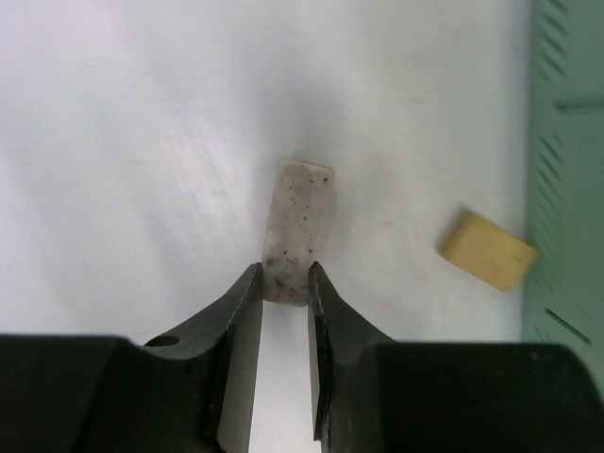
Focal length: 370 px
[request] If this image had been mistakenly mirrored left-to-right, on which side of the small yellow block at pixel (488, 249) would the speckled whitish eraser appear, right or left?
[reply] right
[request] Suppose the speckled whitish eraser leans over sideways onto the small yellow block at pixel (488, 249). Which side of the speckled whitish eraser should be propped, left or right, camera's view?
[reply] right
